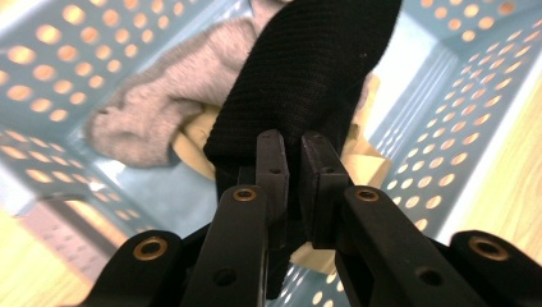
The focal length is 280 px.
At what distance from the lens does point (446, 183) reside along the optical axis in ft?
0.484

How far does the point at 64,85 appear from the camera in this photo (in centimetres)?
15.7

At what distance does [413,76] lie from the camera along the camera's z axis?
23.9 cm

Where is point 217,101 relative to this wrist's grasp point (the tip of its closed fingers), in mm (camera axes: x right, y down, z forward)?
(-46, -37, 77)

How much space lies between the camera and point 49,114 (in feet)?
0.532

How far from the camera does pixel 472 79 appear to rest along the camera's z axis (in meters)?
0.203

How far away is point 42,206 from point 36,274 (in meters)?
0.104

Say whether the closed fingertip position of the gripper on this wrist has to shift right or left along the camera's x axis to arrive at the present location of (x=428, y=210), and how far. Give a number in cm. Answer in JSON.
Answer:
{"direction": "right", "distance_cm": 7.2}

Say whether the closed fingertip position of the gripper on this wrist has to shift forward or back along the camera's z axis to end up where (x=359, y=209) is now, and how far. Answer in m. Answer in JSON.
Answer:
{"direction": "back", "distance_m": 0.042}

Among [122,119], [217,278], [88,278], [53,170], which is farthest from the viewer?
[122,119]

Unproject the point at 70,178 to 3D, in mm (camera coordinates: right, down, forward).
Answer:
(-103, 13, 141)

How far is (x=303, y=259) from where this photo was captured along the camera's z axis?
17.9cm

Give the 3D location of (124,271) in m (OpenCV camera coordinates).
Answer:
(-0.029, 0.023, 0.054)

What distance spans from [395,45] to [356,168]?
0.130 m

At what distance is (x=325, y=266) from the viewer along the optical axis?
0.173m

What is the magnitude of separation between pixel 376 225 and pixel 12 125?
17.9 cm

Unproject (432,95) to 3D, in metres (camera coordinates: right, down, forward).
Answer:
(0.139, -0.050, 0.237)

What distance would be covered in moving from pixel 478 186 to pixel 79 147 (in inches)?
9.27

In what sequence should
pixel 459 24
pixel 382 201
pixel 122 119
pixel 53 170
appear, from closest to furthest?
1. pixel 382 201
2. pixel 53 170
3. pixel 122 119
4. pixel 459 24

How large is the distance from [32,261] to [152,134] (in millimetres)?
108

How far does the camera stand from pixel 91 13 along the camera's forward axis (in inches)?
5.61

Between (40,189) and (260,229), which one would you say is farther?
(40,189)

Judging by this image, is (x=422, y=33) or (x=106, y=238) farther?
(x=422, y=33)

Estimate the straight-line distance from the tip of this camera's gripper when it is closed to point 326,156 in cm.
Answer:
2.3

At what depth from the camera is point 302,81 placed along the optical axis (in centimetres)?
10.3

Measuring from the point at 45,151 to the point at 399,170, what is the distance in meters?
0.220

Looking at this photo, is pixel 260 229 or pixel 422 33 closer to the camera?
pixel 260 229
